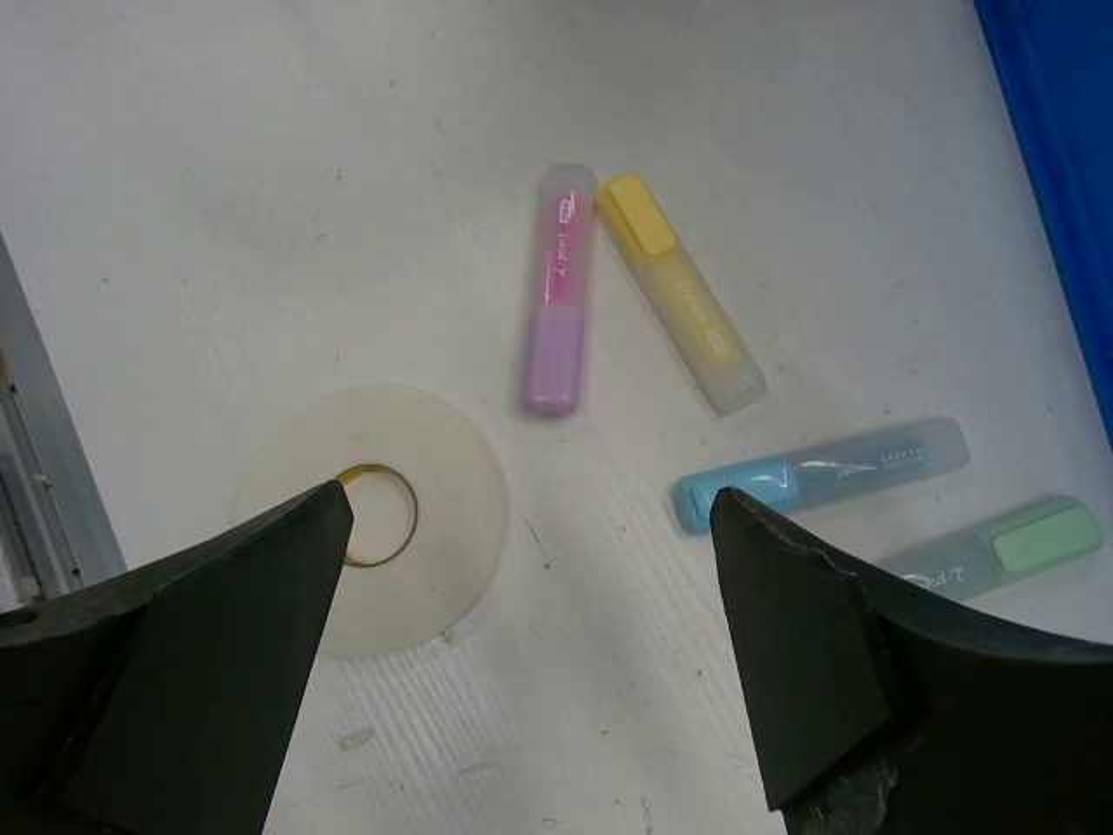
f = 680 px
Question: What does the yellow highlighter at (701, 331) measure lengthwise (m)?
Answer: Around 0.11 meters

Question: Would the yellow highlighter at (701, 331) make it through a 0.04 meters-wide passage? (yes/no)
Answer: Yes

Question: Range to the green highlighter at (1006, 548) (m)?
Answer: Around 0.26 meters

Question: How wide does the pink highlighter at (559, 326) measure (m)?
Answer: Around 0.02 meters

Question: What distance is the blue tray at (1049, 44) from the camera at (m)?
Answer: Around 0.29 meters

